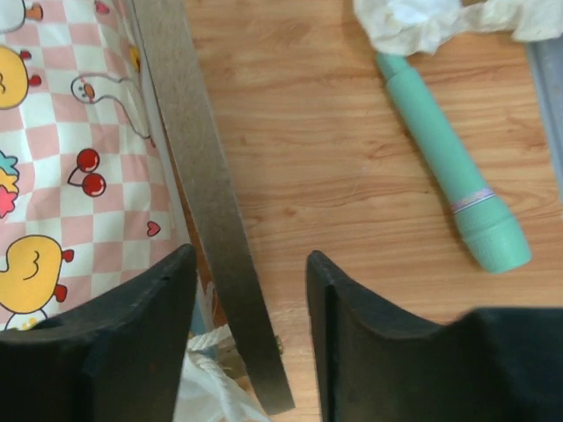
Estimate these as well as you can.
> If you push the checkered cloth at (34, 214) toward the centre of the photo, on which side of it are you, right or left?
left
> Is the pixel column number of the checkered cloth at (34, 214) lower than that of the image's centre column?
yes
